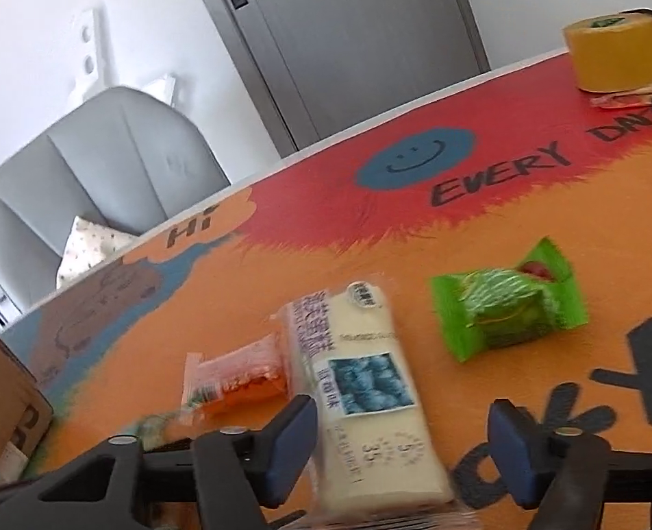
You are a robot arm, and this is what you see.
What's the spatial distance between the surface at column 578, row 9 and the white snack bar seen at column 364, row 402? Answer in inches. 46.4 in
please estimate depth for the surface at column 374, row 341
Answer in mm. 197 mm
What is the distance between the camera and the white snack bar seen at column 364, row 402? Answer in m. 0.168 m
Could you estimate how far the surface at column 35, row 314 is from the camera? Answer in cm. 51.6 cm
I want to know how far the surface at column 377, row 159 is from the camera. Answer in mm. 409 mm
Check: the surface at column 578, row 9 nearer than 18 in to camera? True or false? false
